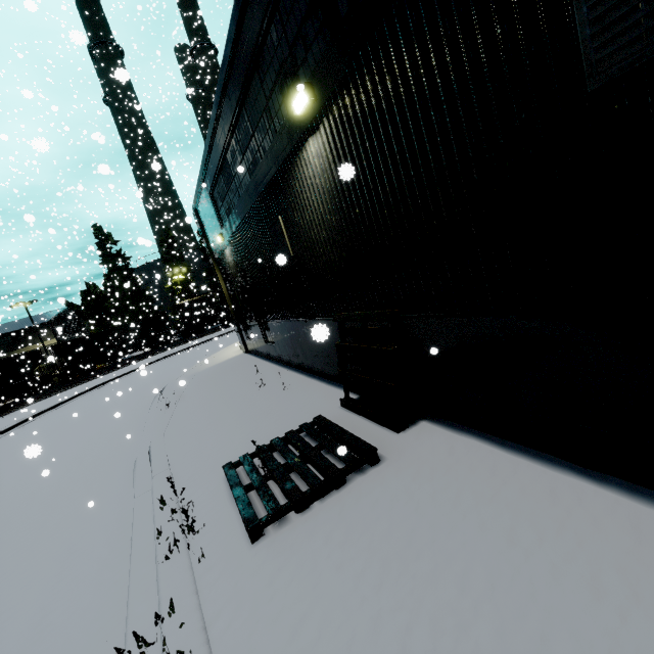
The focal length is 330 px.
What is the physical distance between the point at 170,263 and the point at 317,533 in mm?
51357

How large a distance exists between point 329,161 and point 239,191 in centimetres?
585

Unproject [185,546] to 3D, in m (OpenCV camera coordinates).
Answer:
(-1.78, 2.76, 4.12)

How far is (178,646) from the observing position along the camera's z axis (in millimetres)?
2865

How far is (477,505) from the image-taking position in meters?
3.38

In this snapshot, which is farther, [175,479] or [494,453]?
[175,479]

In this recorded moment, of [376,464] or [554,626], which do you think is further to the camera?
[376,464]

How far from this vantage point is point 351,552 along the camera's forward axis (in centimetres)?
330

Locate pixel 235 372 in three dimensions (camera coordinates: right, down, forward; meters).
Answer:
(-3.81, 1.89, 13.62)

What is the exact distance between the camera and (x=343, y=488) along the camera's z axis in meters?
4.29

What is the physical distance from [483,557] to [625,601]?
918 mm

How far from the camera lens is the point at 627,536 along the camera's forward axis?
103 inches

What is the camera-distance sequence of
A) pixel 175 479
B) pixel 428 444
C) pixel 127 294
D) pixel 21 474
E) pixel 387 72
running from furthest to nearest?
pixel 127 294 > pixel 21 474 > pixel 175 479 > pixel 428 444 > pixel 387 72

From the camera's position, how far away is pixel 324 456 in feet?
15.9

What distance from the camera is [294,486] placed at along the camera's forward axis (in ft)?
14.2

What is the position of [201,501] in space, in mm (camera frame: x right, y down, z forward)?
(-1934, 2691, 5051)

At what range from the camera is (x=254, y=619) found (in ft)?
9.59

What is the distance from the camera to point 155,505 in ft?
17.4

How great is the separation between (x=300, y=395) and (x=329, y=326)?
80.1 inches

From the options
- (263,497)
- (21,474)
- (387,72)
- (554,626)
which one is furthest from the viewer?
(21,474)

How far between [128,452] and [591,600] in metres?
10.2

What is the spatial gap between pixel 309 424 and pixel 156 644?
3.41 m

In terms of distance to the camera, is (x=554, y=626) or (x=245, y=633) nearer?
(x=554, y=626)
